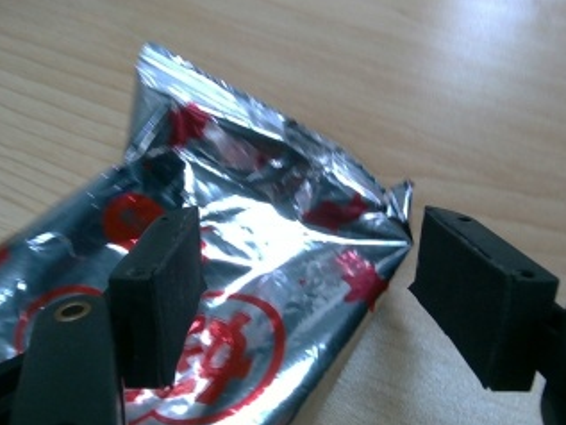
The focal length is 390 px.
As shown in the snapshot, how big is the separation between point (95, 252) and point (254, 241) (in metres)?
0.045

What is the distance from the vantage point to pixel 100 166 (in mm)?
147

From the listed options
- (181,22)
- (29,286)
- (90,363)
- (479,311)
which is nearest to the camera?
(90,363)

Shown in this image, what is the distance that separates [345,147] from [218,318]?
3.31 inches

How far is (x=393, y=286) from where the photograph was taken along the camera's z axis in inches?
4.91

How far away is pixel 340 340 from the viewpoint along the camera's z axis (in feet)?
0.336

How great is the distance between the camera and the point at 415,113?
0.165 meters

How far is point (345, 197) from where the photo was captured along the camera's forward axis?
120mm

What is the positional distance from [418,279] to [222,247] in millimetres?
59

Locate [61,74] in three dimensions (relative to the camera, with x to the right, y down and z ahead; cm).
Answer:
(-10.2, -6.4, 17.6)

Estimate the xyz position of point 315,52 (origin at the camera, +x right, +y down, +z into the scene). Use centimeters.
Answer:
(1.5, -7.7, 18.6)

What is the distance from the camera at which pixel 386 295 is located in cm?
12.3

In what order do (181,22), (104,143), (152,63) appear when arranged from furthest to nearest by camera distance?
1. (181,22)
2. (104,143)
3. (152,63)

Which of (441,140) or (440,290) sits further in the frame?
(441,140)

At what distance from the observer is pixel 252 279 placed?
0.114 meters

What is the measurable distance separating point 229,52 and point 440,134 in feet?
0.341

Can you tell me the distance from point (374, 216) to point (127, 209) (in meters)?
0.073

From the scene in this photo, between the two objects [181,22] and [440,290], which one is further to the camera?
[181,22]

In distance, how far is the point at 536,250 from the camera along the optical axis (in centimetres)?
13.1

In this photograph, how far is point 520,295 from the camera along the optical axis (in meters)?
0.066

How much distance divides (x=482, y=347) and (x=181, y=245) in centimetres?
6.1

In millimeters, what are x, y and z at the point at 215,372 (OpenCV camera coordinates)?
(-17, 39, 95)

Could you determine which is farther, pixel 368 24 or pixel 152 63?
pixel 368 24
